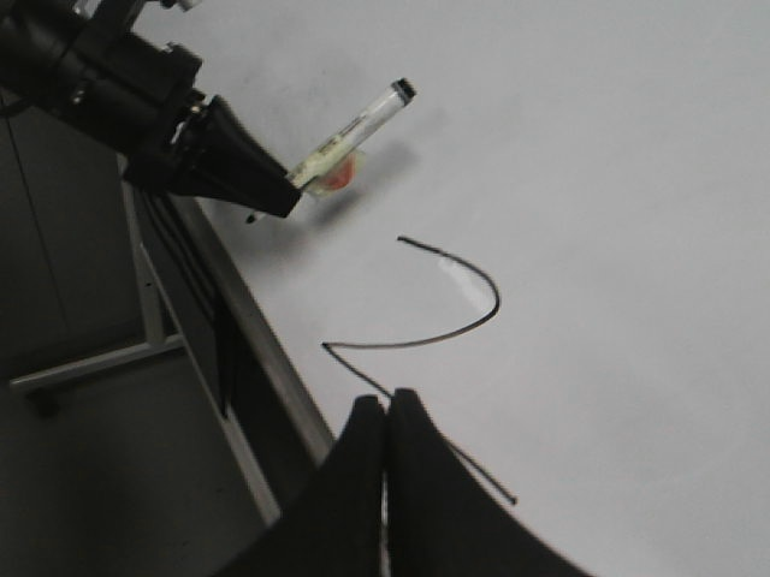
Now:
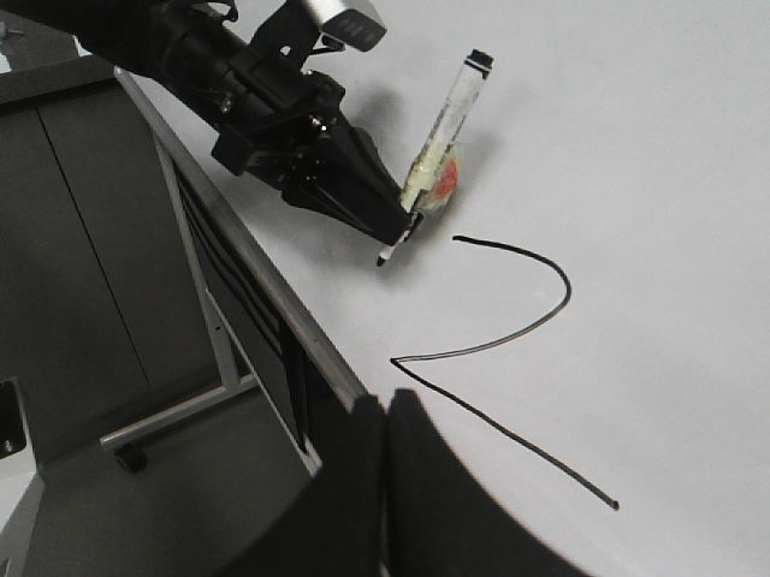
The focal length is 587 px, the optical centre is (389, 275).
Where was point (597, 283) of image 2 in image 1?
[524, 298]
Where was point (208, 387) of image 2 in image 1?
[132, 342]
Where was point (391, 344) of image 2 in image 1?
[324, 329]
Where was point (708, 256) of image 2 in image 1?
[624, 288]
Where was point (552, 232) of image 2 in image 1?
[491, 244]
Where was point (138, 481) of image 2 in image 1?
[47, 428]
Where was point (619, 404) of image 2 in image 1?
[527, 412]
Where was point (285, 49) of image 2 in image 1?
moved
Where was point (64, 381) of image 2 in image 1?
out of view
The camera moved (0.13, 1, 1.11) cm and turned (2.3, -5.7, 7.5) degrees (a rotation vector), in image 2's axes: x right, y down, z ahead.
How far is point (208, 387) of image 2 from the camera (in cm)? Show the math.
In image 1: (132, 342)
Lens distortion: small
With the camera's turn undone = (132, 342) rotated by (-2.3, 5.7, -7.5) degrees = (209, 391)
Parallax in y = 391 - 387 = 4 px, too small to triangulate
Estimated depth ≈ 144.3 cm
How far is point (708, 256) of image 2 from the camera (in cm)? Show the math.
In image 1: (624, 288)
Lens distortion: small
With the camera's turn undone = (624, 288) rotated by (-2.3, 5.7, -7.5) degrees = (696, 277)
Parallax in y = 277 - 256 = 21 px
Pixels from centre = 277 - 275 = 2 px
Depth = (focal length · move down - pixels from centre · move ahead) / parallax = (587 · 1 - 2 · 1.11) / 21 = (587 - 2.22) / 21 = 584.78 / 21 = 27.8 cm
